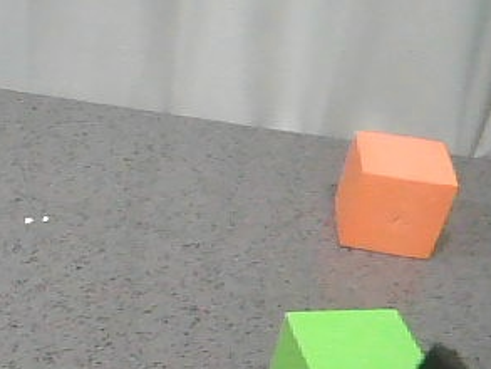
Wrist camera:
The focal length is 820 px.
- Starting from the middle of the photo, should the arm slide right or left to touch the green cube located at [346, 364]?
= right
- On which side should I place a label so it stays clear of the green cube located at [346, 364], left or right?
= left
